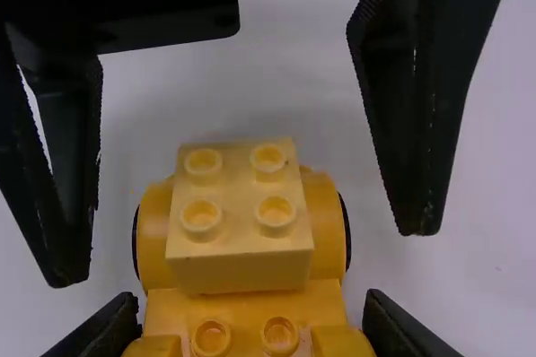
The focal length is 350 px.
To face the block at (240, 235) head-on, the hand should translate 0.1 inches to the left and 1.1 inches up.
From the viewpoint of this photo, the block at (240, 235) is 3.1 inches away.
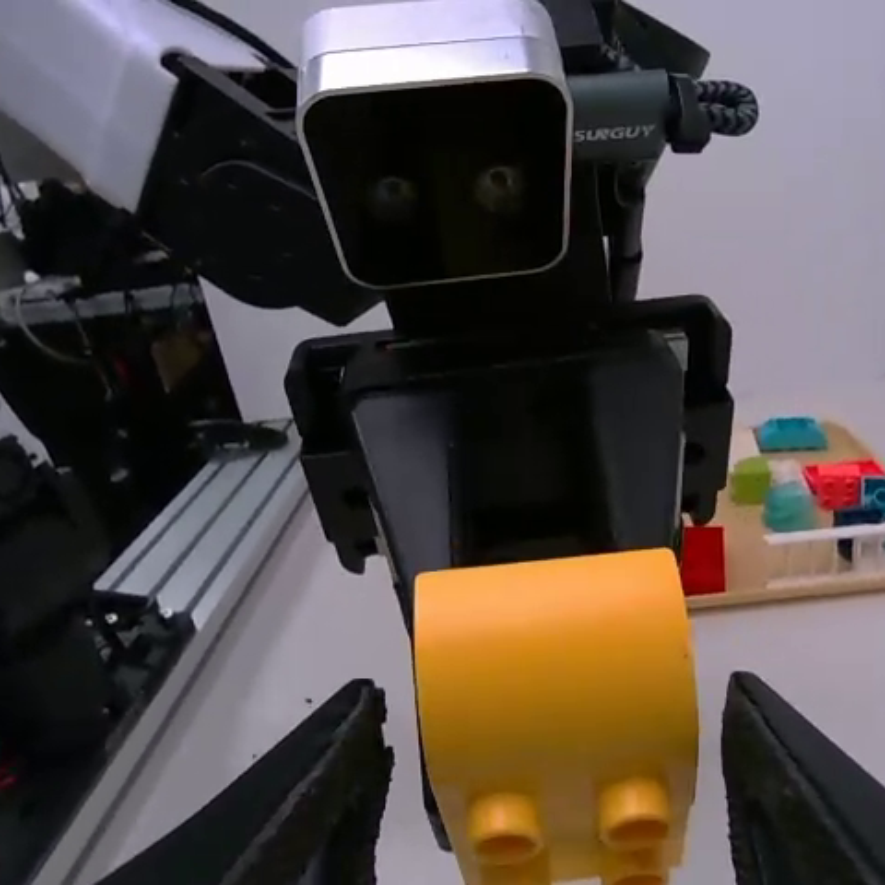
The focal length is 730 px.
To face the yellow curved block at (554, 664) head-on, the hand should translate 0.0 inches to the left and 0.6 inches up.
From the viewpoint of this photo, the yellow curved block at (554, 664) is 3.2 inches away.
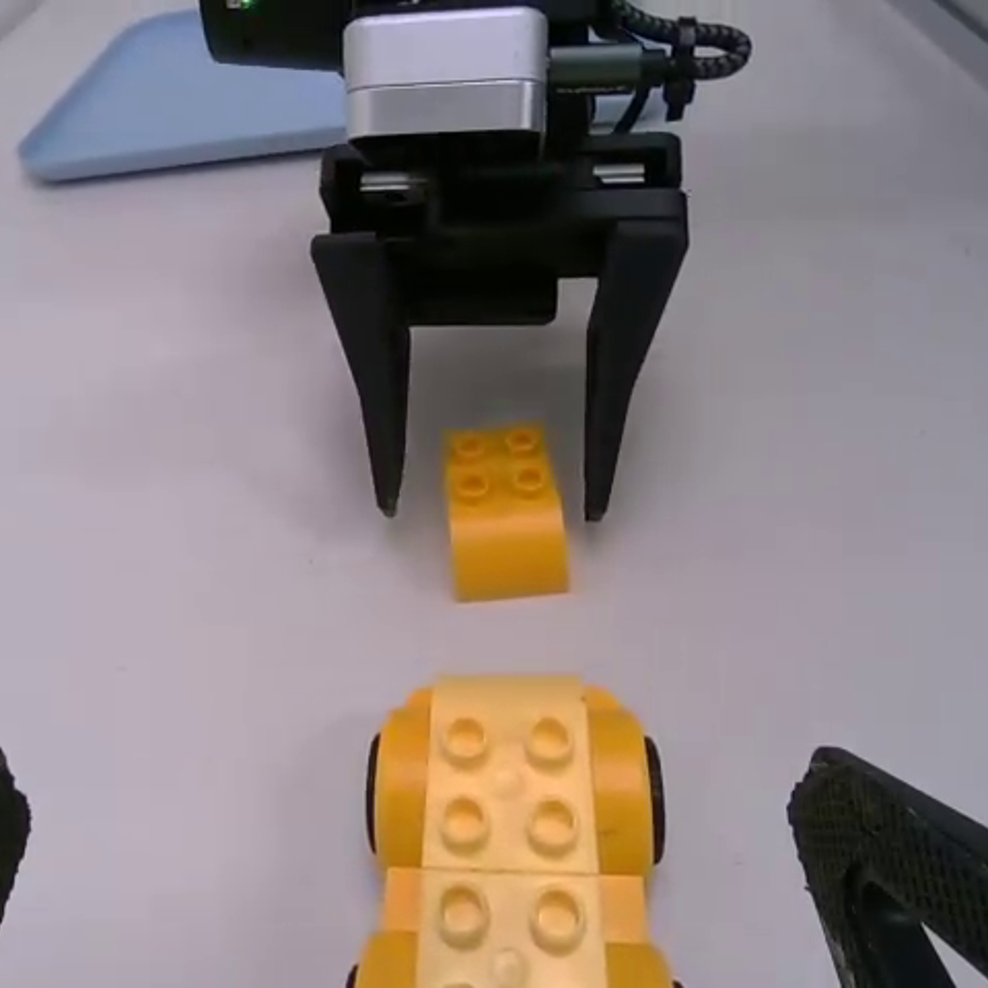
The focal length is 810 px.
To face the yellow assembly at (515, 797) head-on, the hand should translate 0.8 inches to the right and 1.7 inches down.
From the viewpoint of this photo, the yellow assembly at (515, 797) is 5.9 inches away.
